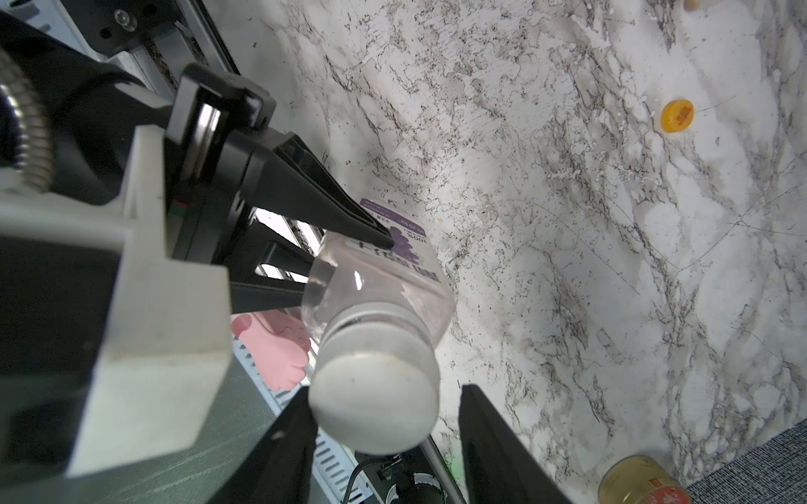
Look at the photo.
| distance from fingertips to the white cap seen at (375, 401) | 0.015 meters |
